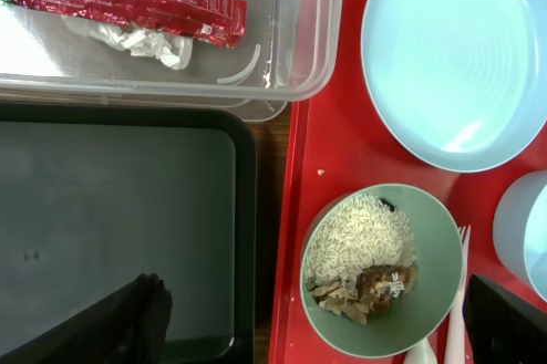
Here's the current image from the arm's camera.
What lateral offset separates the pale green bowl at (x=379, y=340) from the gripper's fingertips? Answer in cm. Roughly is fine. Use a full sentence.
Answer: Relative to the jaws, the side-to-side position of the pale green bowl is 4 centimetres right.
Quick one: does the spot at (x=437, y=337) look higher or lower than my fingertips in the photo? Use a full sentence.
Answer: The spot at (x=437, y=337) is lower in the photo.
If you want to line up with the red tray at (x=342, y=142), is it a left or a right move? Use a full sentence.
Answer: Compared with the jaws, the red tray is off to the right.
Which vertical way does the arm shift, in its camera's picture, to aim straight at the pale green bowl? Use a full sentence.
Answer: In this camera frame, the fingers aim at the pale green bowl once they move down.
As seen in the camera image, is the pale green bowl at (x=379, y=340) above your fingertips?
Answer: No.
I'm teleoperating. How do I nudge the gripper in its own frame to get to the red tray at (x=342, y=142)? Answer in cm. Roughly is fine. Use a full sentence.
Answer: Using the gripper's own axes, the move from the fingertips to the red tray at (x=342, y=142) is 2 centimetres right, 3 centimetres down and 18 centimetres forward.
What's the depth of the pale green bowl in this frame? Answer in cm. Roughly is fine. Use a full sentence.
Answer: The pale green bowl is at a depth of 25 centimetres.
